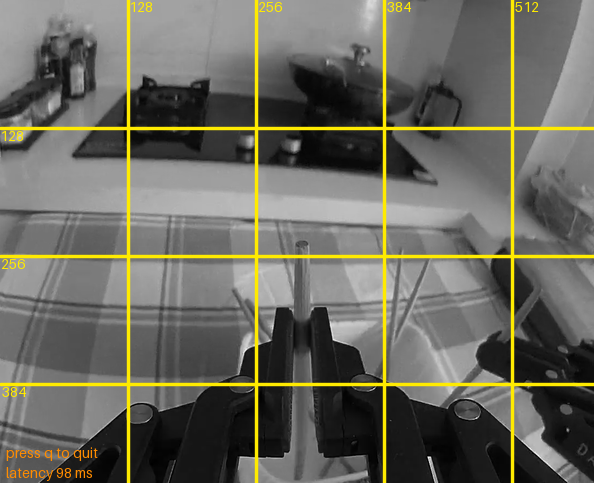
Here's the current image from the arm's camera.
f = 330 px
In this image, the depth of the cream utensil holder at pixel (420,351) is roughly ten inches.
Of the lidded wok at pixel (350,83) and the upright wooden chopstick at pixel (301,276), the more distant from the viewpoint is the lidded wok.
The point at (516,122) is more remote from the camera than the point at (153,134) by four inches.
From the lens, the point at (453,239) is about twenty-five inches away.
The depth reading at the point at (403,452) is two inches.
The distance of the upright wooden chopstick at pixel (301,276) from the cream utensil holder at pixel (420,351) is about seven inches.
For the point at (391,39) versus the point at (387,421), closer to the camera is the point at (387,421).
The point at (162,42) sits thirty-one inches from the camera.
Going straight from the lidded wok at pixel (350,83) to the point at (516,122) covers nineteen inches.
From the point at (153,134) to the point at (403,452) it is twenty-six inches.
